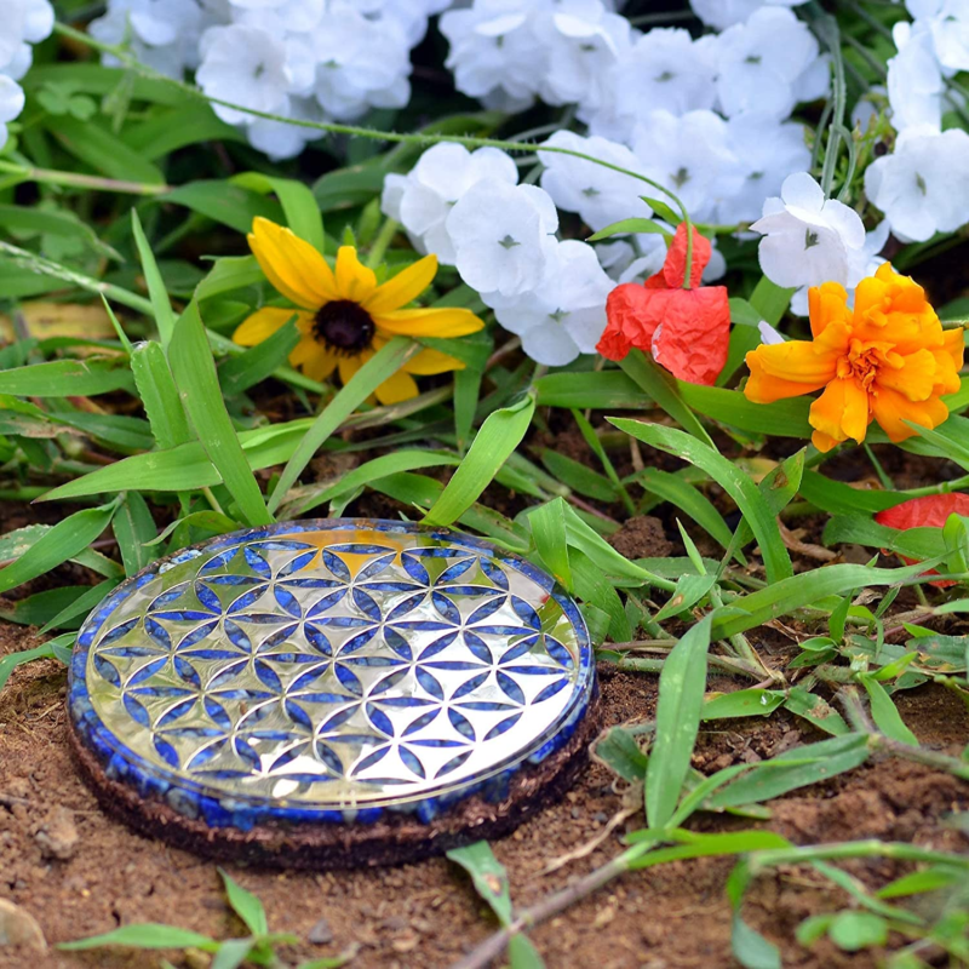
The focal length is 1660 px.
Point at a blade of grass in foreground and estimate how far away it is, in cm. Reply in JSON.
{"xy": [212, 413], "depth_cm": 35.2}
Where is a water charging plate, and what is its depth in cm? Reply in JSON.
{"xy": [331, 694], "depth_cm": 30.9}
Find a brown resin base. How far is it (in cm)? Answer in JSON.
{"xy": [351, 837], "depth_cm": 29.0}
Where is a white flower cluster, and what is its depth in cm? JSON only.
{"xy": [504, 248], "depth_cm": 36.5}
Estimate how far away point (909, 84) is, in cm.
38.5
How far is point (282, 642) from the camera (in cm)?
32.1
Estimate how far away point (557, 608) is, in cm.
32.8
